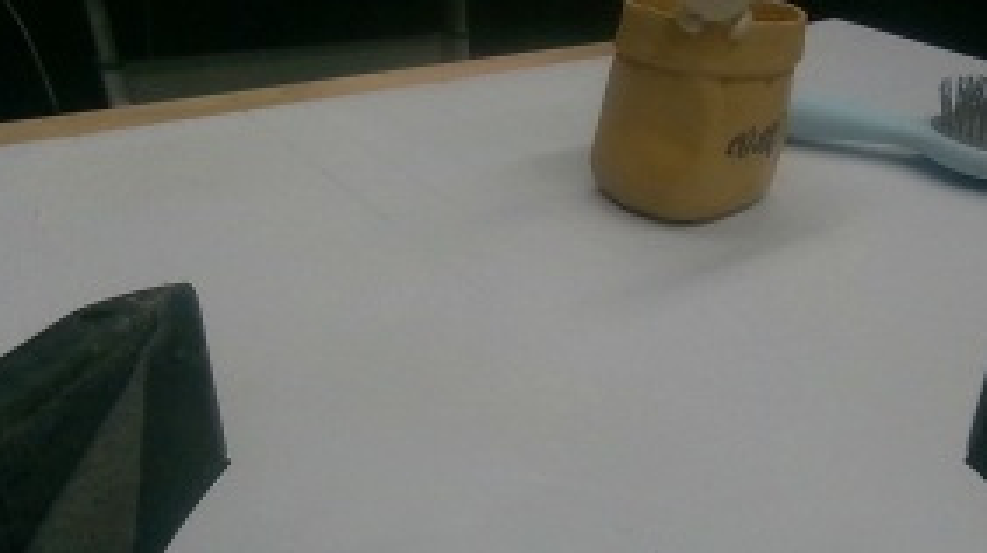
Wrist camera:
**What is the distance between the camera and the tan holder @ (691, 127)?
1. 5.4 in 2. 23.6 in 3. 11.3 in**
3

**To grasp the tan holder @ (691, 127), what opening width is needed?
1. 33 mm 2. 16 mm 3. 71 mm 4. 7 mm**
3

